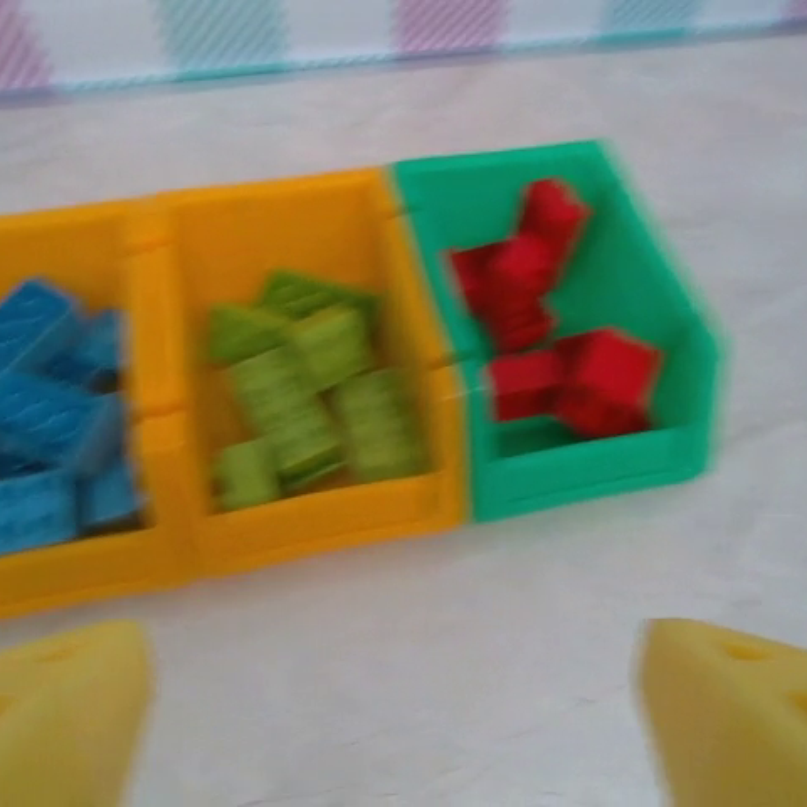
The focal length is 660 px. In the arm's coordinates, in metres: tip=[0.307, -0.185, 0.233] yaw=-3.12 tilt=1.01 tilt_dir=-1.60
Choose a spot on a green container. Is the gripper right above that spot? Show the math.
Green container: at (530, 466)
Spot straight below the gripper: (354, 758)
Error right in the picture ≈ 0.074 m
Error up in the picture ≈ 0.112 m
Picture right, in the arm's axes = (cos(yaw), sin(yaw)) = (cos(-3.12), sin(-3.12)) = (-1.000, -0.022)
Picture up, in the arm's axes = (-sin(yaw), cos(yaw)) = (0.022, -1.000)
Move = error right * picture right + error up * picture up = 0.074 * (-1.000, -0.022) + 0.112 * (0.022, -1.000) = (-0.072, -0.114) m
Goal = tip + move = (0.307, -0.185) + (-0.072, -0.114) = (0.235, -0.299) m
Length of the move = sqrt((-0.072)^2 + (-0.114)^2) = 0.135 m
Lined up (within 0.02 m)? 0.135 >= 0.02, so no
